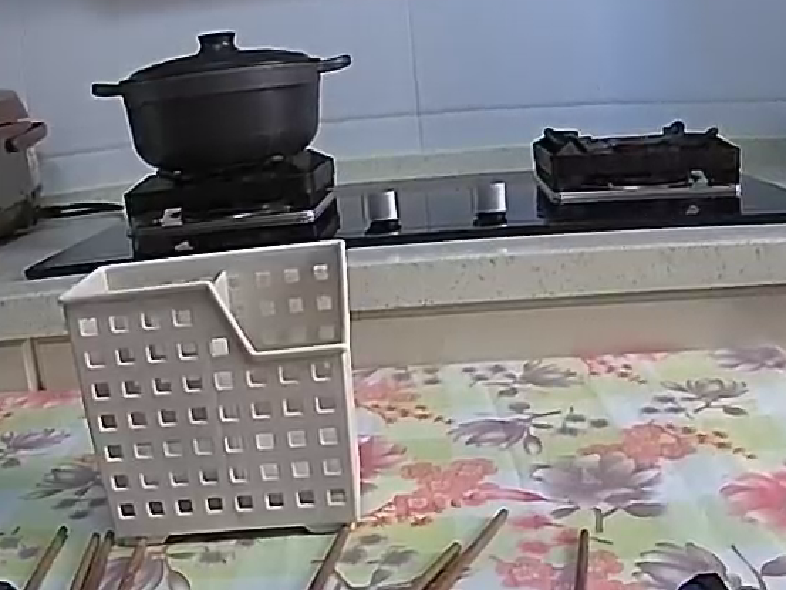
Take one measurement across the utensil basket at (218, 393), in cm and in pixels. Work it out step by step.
True size ≈ 14.5 cm
Edges: (83, 399), (351, 383)
Apparent size = √((351 - 83)² + (399 - 383)²) = 268 px
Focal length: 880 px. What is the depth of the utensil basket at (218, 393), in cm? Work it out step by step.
Depth = focal length × true size / apparent size = 880 × 14.5 / 268 = 47.6 cm
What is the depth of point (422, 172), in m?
1.24
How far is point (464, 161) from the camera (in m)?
1.24
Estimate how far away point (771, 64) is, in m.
1.17
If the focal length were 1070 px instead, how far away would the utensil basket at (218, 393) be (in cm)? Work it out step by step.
Depth = focal length × true size / apparent size = 1070 × 14.5 / 268 = 57.9 cm
